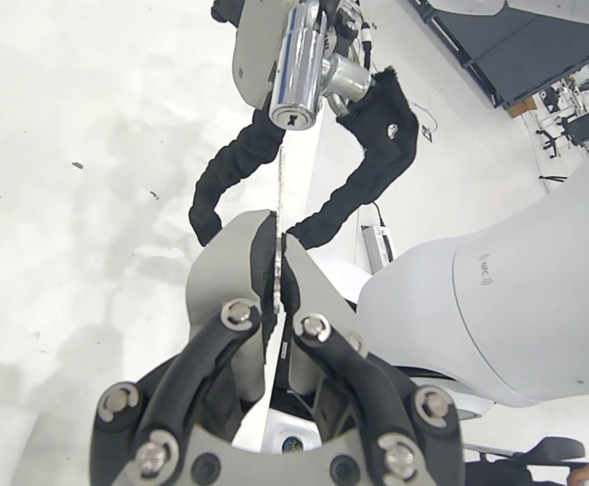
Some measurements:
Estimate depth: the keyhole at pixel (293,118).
121 millimetres
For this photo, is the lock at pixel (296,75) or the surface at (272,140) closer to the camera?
the lock at pixel (296,75)
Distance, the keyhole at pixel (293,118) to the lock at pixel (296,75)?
15 millimetres
